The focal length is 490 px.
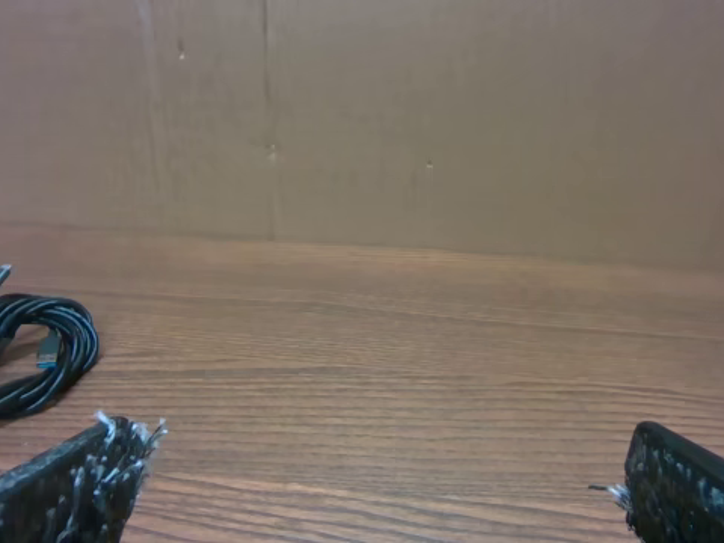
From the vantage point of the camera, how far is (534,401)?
0.372m

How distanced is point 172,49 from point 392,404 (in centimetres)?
47.0

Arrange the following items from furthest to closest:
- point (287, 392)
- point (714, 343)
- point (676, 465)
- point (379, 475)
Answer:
1. point (714, 343)
2. point (287, 392)
3. point (379, 475)
4. point (676, 465)

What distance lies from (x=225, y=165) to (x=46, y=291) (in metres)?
0.238

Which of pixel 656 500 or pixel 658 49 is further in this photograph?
pixel 658 49

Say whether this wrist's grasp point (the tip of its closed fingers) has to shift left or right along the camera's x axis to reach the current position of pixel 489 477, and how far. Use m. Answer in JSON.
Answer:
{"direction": "right", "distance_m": 0.076}

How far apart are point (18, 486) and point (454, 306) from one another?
45.2 centimetres

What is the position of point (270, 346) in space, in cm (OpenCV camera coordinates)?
(-7.9, 6.5, 43.6)

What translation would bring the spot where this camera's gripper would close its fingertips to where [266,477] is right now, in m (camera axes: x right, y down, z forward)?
(-0.065, 0.094, 0.215)

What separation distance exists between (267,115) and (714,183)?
53.4 centimetres

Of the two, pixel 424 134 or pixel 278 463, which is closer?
pixel 278 463

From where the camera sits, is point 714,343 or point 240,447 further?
point 714,343

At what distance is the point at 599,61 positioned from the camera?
514 mm

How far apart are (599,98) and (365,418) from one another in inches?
17.13

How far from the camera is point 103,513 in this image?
0.084m

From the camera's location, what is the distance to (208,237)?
651mm

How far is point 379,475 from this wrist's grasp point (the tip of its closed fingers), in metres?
0.235

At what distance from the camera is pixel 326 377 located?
1.304 feet

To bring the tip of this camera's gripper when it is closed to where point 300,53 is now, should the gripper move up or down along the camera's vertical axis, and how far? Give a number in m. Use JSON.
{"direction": "up", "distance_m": 0.279}

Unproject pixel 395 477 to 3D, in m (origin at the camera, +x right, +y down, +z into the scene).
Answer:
(0.022, 0.130, 0.309)

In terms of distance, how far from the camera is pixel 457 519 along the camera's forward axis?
0.282m

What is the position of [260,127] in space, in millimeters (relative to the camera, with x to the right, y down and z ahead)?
(-120, -172, 591)

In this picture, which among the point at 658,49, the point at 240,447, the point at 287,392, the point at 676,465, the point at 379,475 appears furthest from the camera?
the point at 658,49

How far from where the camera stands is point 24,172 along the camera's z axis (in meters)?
0.651

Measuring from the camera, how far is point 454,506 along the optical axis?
11.44 inches

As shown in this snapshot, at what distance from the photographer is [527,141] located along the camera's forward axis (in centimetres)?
55.8

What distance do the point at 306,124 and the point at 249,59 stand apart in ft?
0.308
